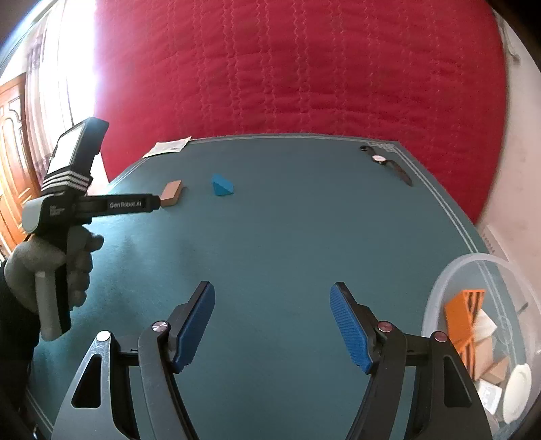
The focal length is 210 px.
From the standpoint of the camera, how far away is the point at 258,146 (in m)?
0.472

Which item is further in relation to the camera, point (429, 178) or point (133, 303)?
point (429, 178)

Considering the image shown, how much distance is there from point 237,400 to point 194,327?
0.081 m

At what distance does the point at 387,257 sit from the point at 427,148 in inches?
21.06

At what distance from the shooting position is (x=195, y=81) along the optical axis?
493 mm

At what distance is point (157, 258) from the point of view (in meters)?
0.215

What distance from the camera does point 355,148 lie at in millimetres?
441

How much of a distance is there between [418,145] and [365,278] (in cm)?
55.5

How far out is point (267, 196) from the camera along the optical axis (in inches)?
11.72

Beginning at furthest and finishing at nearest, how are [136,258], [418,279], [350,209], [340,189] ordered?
[340,189] → [350,209] → [136,258] → [418,279]

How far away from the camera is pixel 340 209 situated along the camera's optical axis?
0.862 feet

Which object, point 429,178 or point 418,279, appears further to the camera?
point 429,178

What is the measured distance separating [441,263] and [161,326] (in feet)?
0.856

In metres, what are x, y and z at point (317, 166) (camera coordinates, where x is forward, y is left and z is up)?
(0.371, -0.088, 0.117)

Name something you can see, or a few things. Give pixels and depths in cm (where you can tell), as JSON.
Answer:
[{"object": "block", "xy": [171, 193], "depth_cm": 30.3}, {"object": "wedge", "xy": [221, 185], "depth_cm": 30.1}, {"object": "clear plastic bowl", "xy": [439, 298]}, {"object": "wristwatch", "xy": [388, 162], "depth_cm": 35.4}]

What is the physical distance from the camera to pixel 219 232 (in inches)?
9.58

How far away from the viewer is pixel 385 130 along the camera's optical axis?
0.483 meters

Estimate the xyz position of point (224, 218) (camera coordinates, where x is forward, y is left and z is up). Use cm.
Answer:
(26.4, 5.9, 1.3)
